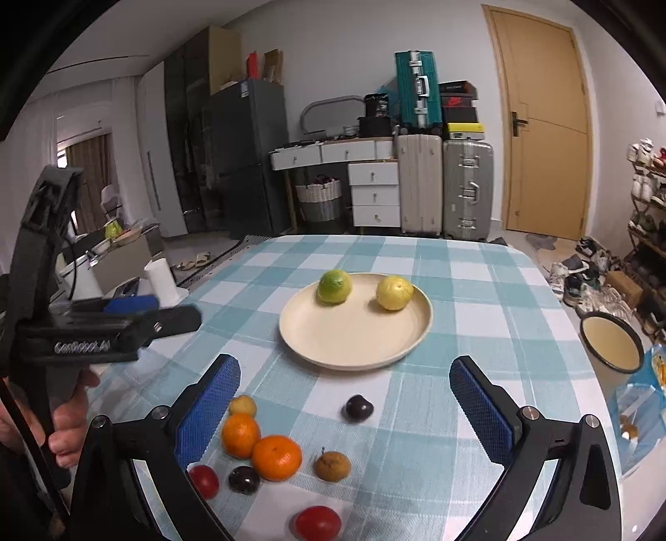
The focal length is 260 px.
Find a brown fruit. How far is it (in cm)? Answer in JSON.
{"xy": [332, 466], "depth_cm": 16.8}
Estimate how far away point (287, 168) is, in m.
1.831
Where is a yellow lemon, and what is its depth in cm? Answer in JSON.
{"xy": [394, 294], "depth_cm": 34.9}
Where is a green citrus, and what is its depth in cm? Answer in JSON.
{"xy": [334, 286], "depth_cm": 38.2}
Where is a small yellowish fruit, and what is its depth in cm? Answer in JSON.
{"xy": [242, 406], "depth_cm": 22.3}
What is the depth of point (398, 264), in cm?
52.0
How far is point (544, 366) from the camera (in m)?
0.239
